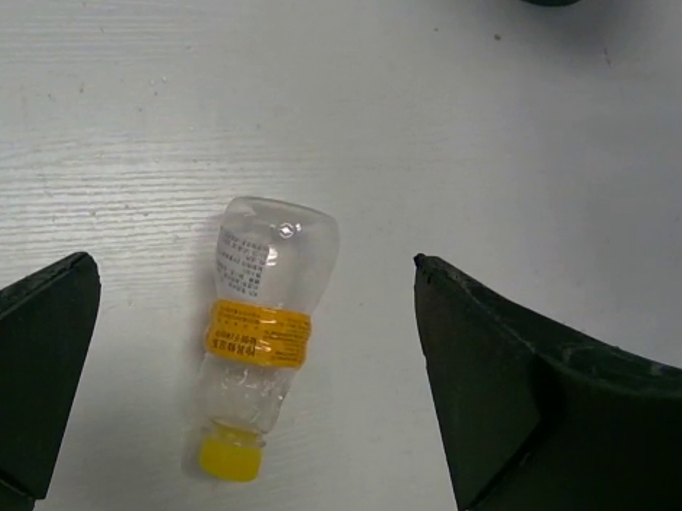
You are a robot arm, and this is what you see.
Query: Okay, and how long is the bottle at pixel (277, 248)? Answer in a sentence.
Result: Taking its longest dimension, the bottle at pixel (277, 248) measures about 14.3 cm.
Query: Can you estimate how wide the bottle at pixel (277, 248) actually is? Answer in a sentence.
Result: To fit around the bottle at pixel (277, 248), the fingers should spread 5.1 cm.
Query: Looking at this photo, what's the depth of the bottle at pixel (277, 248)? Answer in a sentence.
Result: The bottle at pixel (277, 248) lies at roughly 29.1 cm from the camera.
